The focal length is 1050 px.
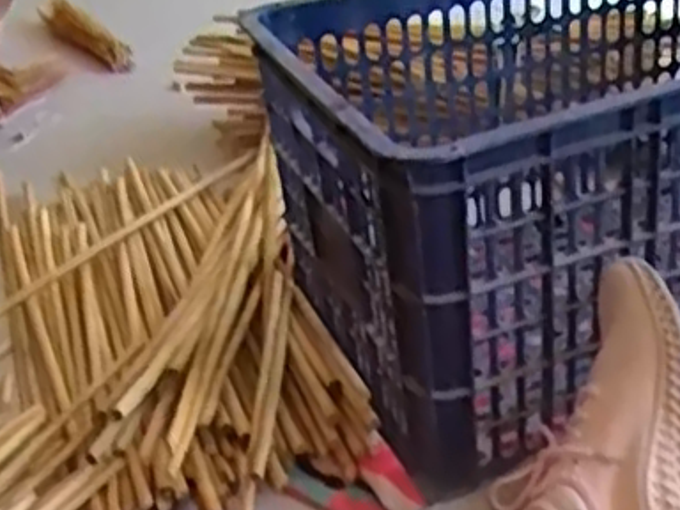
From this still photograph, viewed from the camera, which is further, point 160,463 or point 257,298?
point 257,298

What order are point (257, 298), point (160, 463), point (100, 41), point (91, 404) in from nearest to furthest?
point (160, 463) → point (91, 404) → point (257, 298) → point (100, 41)

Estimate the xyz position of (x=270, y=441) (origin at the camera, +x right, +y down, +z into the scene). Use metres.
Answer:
(-0.051, 0.137, 0.785)

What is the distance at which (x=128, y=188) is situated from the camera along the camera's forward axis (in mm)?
1166

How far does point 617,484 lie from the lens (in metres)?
0.643

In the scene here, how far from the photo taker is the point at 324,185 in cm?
77.2

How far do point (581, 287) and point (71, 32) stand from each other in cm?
124.7

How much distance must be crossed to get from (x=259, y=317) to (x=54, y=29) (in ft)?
3.554

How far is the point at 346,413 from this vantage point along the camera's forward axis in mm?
802

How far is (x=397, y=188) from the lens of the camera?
636 millimetres

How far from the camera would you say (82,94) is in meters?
1.519

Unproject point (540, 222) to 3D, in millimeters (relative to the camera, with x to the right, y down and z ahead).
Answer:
(127, -21, 663)

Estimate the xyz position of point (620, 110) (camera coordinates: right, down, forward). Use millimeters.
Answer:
(172, -89, 641)

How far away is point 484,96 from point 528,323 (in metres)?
0.349

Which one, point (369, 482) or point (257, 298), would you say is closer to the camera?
point (369, 482)

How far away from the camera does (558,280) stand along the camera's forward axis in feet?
2.277

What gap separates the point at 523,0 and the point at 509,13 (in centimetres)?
1.7

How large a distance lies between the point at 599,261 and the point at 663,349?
8.4cm

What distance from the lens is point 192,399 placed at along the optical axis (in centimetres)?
78.5

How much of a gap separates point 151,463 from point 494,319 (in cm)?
26.8

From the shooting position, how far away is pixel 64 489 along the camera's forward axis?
0.782m

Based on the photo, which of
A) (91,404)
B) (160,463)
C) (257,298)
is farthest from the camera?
(257,298)

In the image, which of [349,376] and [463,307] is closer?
[463,307]
